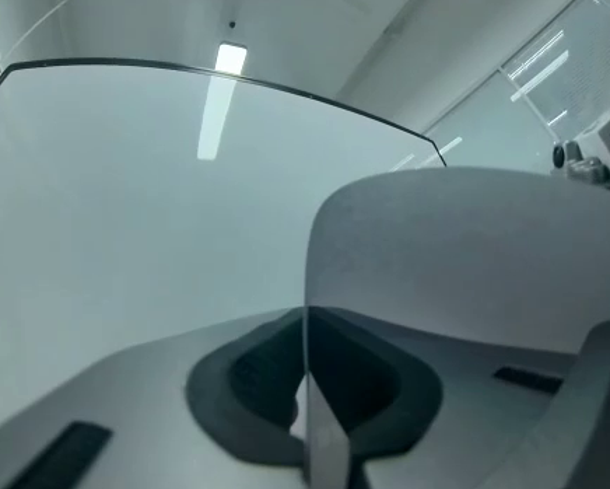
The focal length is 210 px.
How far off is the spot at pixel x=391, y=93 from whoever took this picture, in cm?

197.1

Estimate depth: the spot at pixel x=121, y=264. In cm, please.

18.4

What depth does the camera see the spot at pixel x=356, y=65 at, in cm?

196.6

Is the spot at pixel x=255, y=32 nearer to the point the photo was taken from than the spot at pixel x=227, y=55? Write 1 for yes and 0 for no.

0

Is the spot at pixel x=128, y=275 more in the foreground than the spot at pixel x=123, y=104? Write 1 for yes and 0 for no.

1

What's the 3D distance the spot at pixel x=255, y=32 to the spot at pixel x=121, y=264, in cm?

237.4

